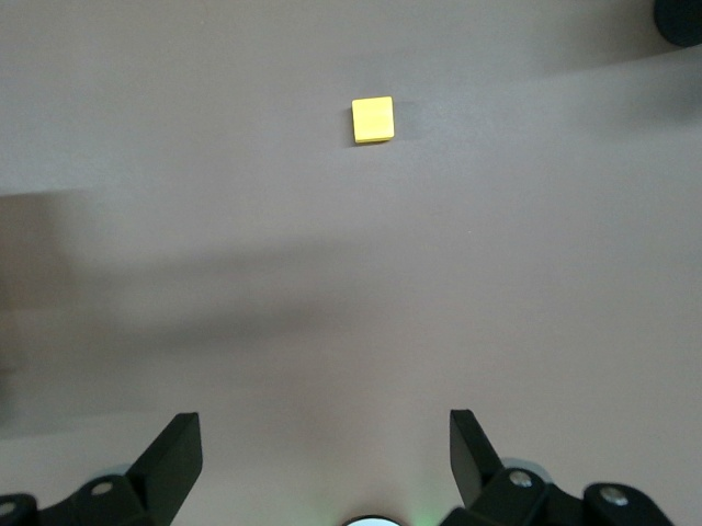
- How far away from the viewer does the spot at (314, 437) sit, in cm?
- Roughly 66.7 cm.
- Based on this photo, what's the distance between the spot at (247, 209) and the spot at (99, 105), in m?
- I'd say 0.241 m.
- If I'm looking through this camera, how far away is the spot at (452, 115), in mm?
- Close to 566 mm.
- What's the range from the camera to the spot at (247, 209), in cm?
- Its depth is about 59.5 cm.
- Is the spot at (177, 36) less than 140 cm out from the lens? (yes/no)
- yes
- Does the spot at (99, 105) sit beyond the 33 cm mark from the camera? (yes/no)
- yes
